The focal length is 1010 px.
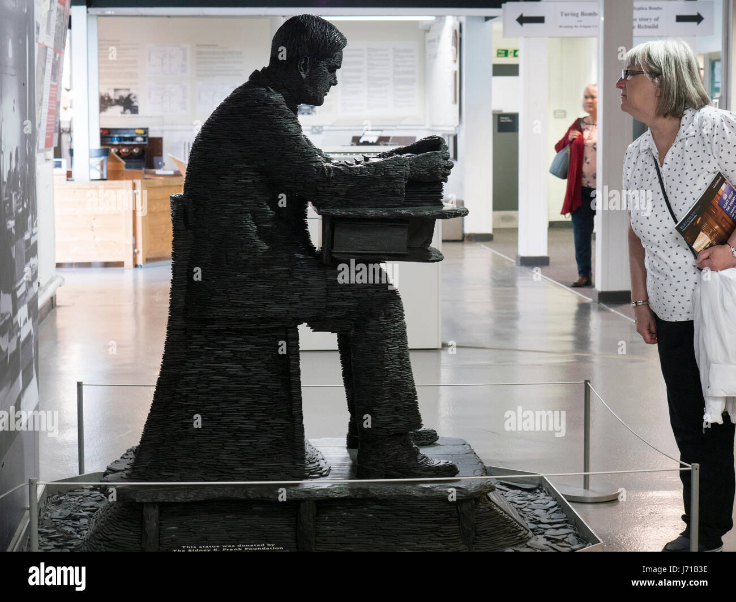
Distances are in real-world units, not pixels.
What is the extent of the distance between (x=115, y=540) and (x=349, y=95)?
558 inches

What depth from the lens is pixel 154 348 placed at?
7.54 m

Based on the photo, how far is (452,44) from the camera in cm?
1560

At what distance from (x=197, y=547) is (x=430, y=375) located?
11.7 feet

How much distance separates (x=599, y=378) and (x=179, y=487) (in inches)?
153

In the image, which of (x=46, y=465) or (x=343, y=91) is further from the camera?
(x=343, y=91)

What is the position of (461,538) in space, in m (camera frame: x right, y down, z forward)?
(0.31, 0.78, 3.31)

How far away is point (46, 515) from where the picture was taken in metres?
3.86

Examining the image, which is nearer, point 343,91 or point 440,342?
point 440,342

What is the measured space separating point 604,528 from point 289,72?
212 centimetres

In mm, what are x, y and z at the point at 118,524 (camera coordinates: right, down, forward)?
(-821, 735, 3309)

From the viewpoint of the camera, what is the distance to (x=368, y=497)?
3.26 metres

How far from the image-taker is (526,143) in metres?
12.2

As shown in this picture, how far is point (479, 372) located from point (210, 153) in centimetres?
385

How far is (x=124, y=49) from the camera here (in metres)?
16.0

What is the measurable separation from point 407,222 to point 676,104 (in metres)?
0.98

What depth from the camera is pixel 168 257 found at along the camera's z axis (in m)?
13.4

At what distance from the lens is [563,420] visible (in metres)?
5.51

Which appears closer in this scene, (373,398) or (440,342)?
(373,398)

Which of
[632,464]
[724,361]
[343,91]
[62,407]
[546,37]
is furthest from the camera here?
[343,91]

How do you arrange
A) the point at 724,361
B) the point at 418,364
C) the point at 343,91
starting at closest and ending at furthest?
the point at 724,361, the point at 418,364, the point at 343,91

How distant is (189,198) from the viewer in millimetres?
3320

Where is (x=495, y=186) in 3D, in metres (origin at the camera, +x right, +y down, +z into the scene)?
(2.39, -2.14, 18.84)
